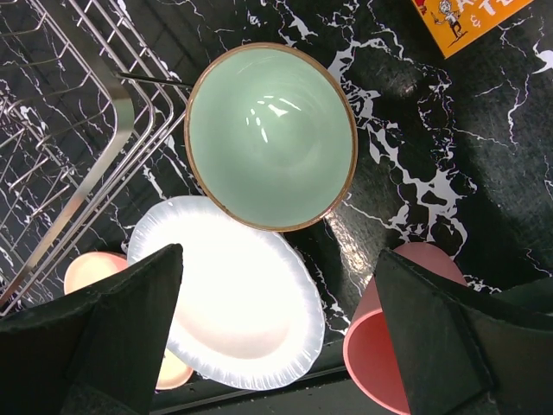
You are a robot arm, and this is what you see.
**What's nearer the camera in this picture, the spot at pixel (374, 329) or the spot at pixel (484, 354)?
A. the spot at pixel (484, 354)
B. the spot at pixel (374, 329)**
A.

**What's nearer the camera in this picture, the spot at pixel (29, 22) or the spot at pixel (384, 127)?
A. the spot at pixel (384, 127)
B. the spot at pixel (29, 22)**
A.

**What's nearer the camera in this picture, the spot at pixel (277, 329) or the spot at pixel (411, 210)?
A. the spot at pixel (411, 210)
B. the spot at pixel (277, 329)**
A.

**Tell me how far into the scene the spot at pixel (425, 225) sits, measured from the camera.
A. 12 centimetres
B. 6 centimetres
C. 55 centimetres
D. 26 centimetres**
D.

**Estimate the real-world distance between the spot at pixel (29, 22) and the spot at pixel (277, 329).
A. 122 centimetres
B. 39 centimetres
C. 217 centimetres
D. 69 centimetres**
B.

